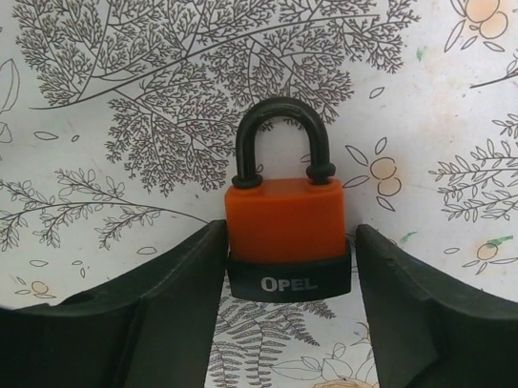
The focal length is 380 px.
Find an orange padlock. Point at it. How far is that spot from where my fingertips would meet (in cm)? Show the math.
Where the fingertips would meet: pixel (290, 231), depth ~ 14.9 cm
Orange padlock: pixel (289, 249), depth ~ 13.4 cm
Forward = object depth - fingertip depth = 13.4 - 14.9 = -1.5 cm
Right of the fingertips ~ 0.0 cm
Down from the fingertips ~ 0.4 cm
Total distance = sqrt(forward**2 + right**2 + down**2) = sqrt((-1.5)**2 + 0.0**2 + 0.4**2) = 1.6 cm
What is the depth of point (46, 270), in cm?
16.7
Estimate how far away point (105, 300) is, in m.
0.073
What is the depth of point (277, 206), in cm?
13.0
